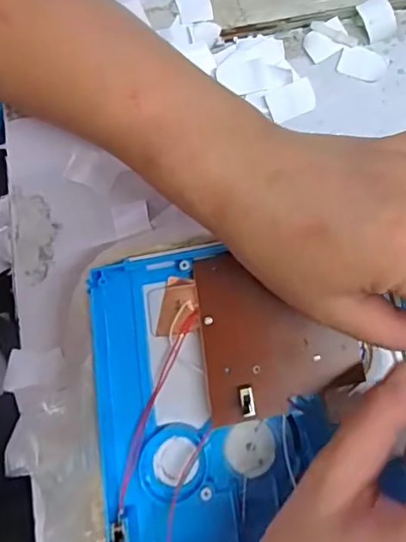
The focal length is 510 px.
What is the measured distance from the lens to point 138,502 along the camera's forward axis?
268 mm

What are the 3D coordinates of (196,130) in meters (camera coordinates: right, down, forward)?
(-0.003, -0.057, 0.202)

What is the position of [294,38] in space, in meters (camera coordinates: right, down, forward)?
(0.057, -0.148, 0.299)

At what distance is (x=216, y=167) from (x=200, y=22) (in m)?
0.144

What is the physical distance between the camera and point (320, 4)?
286 mm

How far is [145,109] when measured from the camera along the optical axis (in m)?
0.202

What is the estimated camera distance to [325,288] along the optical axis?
19.8 cm

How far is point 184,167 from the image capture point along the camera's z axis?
201 mm

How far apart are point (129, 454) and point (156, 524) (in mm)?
31

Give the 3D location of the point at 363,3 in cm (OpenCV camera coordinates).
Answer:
(9.8, -16.5, 28.0)

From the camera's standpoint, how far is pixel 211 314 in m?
0.262

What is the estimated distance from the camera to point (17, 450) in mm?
272

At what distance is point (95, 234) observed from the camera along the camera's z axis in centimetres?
31.0

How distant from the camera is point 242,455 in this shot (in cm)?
26.6

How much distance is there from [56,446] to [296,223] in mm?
163
